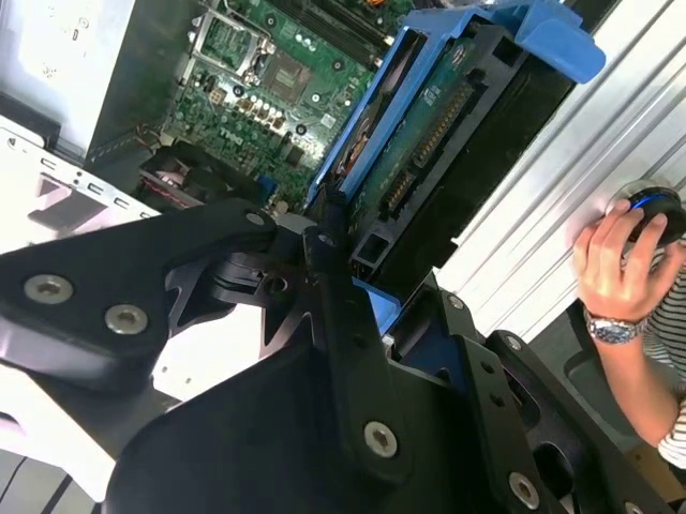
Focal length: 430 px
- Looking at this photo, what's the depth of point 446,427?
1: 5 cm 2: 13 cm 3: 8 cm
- 3
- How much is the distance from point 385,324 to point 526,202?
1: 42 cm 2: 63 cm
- 1
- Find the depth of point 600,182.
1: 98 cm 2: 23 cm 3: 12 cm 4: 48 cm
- 4
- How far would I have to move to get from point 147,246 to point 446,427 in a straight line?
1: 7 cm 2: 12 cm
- 1
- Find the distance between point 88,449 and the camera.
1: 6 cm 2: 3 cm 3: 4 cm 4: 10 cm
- 1
